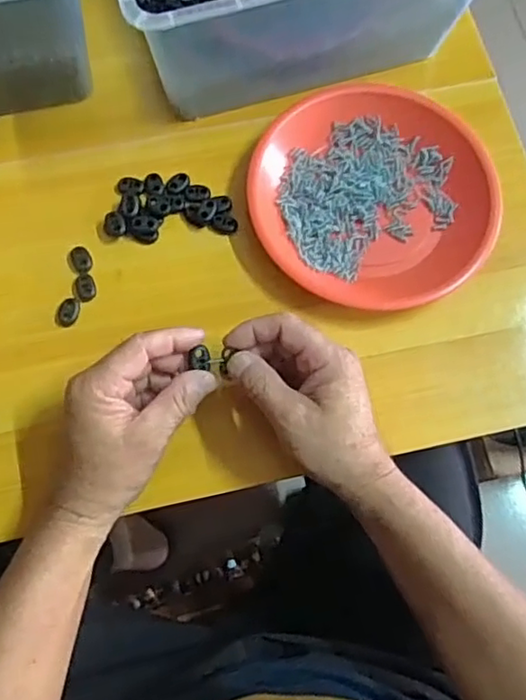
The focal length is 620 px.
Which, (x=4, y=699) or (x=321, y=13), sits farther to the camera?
(x=321, y=13)

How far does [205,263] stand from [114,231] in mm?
76

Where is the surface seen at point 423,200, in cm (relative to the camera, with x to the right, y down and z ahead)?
(13.2, -12.4, 50.8)

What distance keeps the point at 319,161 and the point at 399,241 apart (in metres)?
0.10

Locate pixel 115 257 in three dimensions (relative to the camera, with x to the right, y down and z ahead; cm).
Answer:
(-11.7, -7.4, 48.5)

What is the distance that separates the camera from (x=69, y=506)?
0.38 m

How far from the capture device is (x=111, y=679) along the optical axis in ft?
1.55

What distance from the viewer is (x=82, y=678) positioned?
48.3cm

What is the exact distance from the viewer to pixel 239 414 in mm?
462

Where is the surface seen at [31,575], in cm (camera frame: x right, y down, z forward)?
(-13.7, 13.3, 37.1)

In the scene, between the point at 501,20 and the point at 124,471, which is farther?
the point at 501,20

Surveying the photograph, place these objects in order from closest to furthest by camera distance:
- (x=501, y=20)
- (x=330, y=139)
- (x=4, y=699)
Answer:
(x=4, y=699), (x=330, y=139), (x=501, y=20)

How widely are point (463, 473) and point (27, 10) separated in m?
0.50

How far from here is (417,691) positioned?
0.44 metres

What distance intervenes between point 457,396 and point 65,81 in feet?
1.52

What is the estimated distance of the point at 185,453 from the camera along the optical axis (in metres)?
0.45

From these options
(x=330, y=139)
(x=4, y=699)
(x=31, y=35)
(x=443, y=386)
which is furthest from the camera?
(x=443, y=386)

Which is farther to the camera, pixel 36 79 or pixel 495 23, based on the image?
pixel 495 23

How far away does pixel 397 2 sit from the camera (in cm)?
47.9

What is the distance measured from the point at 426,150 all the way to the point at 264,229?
0.16 metres

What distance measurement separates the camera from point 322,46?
47.7 centimetres

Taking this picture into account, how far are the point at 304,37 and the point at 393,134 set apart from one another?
0.358 feet

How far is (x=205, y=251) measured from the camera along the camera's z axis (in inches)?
19.37
